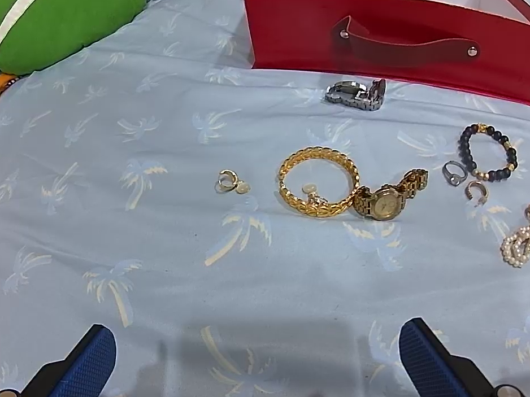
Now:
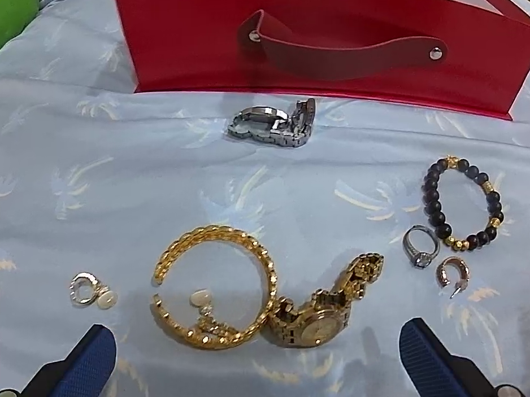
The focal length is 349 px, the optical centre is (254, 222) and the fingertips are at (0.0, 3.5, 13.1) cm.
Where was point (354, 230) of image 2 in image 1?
[409, 160]
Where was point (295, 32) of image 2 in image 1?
[372, 32]
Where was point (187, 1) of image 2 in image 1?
[297, 6]
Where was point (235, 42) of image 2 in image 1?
[329, 37]
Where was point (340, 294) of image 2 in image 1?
[400, 186]
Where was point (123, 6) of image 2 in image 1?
[248, 7]
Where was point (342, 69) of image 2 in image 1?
[403, 59]
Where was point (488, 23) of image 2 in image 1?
[513, 29]
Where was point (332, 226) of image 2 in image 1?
[394, 156]
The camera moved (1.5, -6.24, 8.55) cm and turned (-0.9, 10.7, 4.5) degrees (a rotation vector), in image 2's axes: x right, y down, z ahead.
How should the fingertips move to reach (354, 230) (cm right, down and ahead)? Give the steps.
In image 1: (409, 160)
Lens distortion: too large to triangulate
Depth by eye: about 17.3 cm
Right of the camera = (x - centre x) * depth / focal length = (354 - 254) * 17.3 / 349 = 5.0 cm
Down from the camera = (y - centre y) * depth / focal length = (230 - 222) * 17.3 / 349 = 0.4 cm
Offset = (right, down, depth) - fingertips = (5.0, 0.4, 17.3) - (0.0, 3.5, 13.1) = (5.0, -3.1, 4.2) cm
Between the fingers? no
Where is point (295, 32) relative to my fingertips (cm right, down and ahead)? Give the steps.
In image 1: (372, 32)
Lens distortion: too large to triangulate
Depth by eye: about 20.6 cm
Right of the camera: about 2.7 cm
Down from the camera: about -12.6 cm
Offset = (right, down, depth) - fingertips = (2.7, -12.6, 20.6) - (0.0, 3.5, 13.1) = (2.7, -16.1, 7.5) cm
Between the fingers? no
